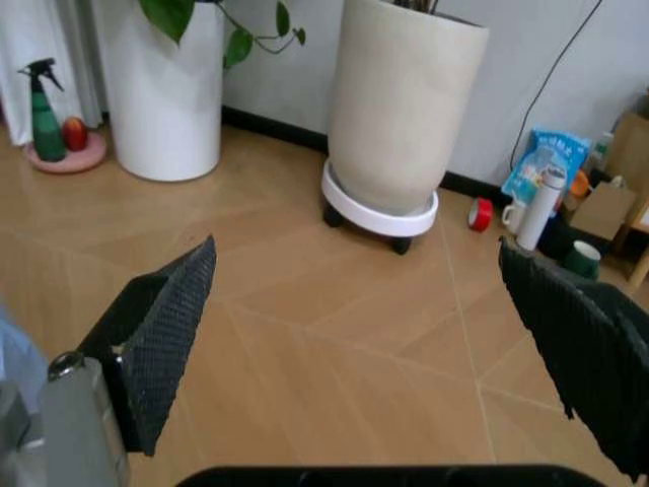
Would the spot at x=361, y=247 be more than 2 meters from the camera in this shot? Yes or no?
no
checking depth order, the spot at x=258, y=32 or the spot at x=334, y=232 nearer the camera?
Pretty sure it's the spot at x=334, y=232.
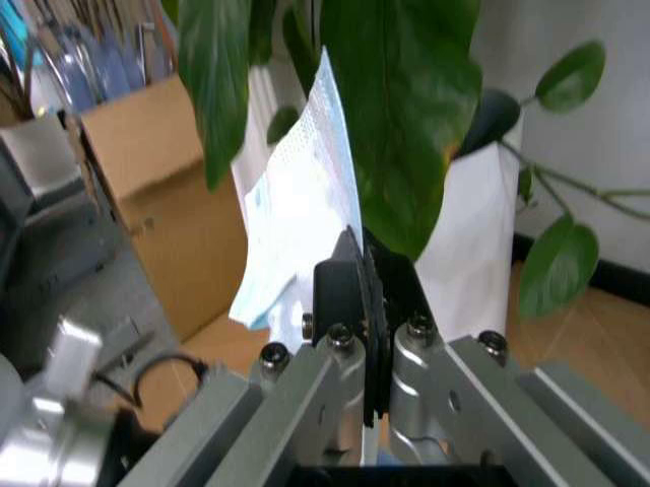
Would the spot at x=637, y=177 be more than 2 meters from the camera in this shot? Yes or no?
no
checking depth order, the spot at x=637, y=312 or the spot at x=403, y=55 nearer the camera?
Pretty sure it's the spot at x=403, y=55.
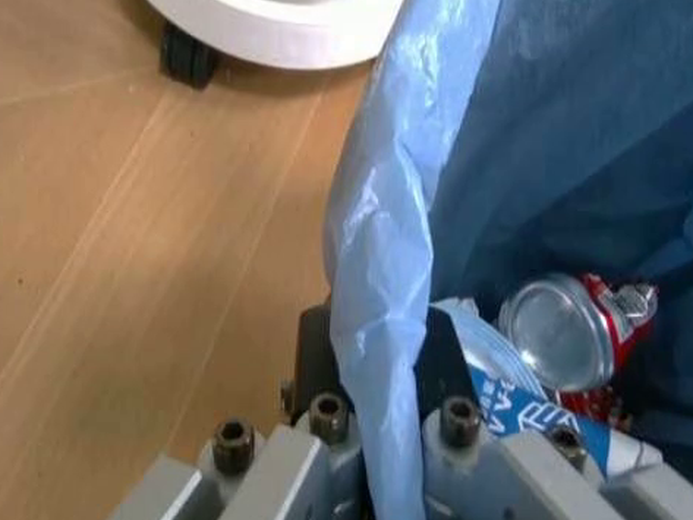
Would the spot at x=290, y=224 be more than 1 meter from the camera in this shot? Yes or no?
no
checking depth order, the spot at x=10, y=145 or the spot at x=101, y=485 nearer the camera?
Pretty sure it's the spot at x=101, y=485.
